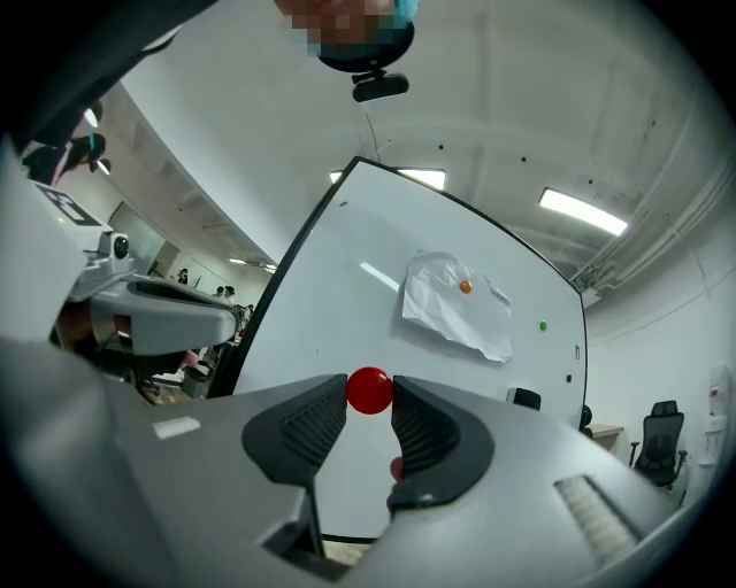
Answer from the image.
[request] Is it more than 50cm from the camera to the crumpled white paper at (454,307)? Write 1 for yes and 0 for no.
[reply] 0
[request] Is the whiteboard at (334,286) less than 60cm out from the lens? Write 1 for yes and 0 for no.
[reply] 1
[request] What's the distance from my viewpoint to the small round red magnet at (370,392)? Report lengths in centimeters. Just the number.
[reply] 10.7
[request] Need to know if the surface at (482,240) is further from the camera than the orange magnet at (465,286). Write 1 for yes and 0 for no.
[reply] 1
